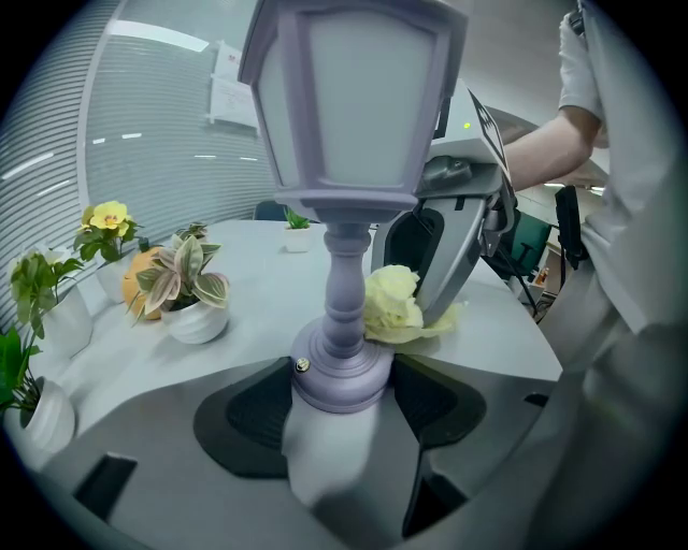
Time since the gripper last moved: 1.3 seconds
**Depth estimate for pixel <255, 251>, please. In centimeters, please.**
30.6 centimeters.

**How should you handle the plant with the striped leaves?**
Gently, by its white pot.

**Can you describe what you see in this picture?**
I see a pale purple lantern-style lamp at my gripper, with several potted plants on a white table and a person beside it holding a device.

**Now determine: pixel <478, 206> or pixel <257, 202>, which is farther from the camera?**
Pixel <257, 202>.

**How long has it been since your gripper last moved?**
My gripper last moved 1.3 seconds ago.

